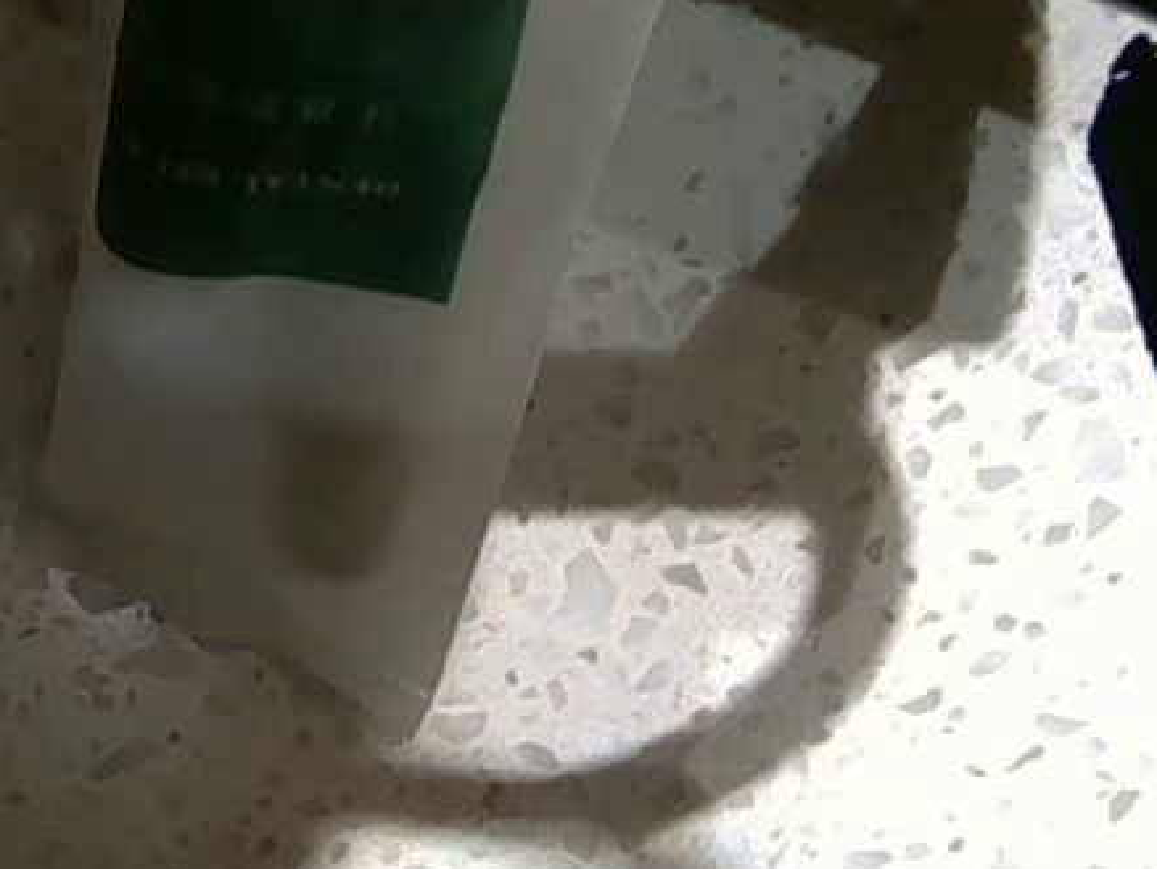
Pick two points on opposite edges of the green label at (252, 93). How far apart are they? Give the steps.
Physical span ≈ 2.5 cm
Endpoints: (114, 65), (497, 144)
Span in pixels = √((497 - 114)² + (144 - 65)²) = 391 px
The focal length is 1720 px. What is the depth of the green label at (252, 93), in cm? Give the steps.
Depth = focal length × physical span / span in pixels = 1720 × 2.5 / 391 = 11.0 cm
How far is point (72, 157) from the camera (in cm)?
14.9
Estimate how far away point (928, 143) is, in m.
0.151
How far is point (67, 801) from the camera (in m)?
0.174
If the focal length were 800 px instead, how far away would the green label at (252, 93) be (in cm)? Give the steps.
Depth = focal length × physical span / span in pixels = 800 × 2.5 / 391 = 5.1 cm
